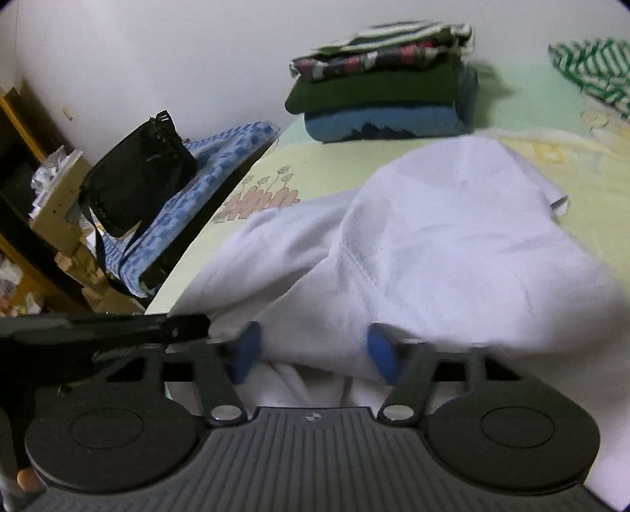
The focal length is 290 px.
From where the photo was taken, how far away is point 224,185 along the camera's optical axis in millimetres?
553

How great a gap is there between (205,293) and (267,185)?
230 millimetres

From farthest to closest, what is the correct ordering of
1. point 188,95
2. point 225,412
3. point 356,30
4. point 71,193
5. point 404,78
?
point 71,193 → point 188,95 → point 356,30 → point 404,78 → point 225,412

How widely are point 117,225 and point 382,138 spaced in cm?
53.4

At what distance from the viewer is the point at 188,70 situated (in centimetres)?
60.7

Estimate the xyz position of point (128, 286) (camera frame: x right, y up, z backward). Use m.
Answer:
(-0.310, -0.049, -0.424)

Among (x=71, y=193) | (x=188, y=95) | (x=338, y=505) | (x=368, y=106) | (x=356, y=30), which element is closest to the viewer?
(x=338, y=505)

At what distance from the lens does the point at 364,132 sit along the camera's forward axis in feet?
0.990

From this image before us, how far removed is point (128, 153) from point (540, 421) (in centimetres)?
64.0

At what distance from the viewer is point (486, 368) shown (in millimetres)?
74

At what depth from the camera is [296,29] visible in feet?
1.443

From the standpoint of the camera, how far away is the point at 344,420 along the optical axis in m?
0.057

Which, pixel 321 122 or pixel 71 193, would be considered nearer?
pixel 321 122

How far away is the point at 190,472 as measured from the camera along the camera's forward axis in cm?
3.9

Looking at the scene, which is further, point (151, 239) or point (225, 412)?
point (151, 239)

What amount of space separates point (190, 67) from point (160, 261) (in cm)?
51.7

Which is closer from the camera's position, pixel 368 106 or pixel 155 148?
pixel 368 106

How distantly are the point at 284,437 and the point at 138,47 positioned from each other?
0.966 m

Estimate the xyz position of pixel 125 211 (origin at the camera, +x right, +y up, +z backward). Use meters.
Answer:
(-0.378, 0.093, -0.505)

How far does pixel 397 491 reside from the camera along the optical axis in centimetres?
3.6

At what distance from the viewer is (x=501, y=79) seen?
31.4 cm

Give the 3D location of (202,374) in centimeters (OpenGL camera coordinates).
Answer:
(-2.9, -3.1, -7.1)

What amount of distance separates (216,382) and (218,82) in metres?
0.754
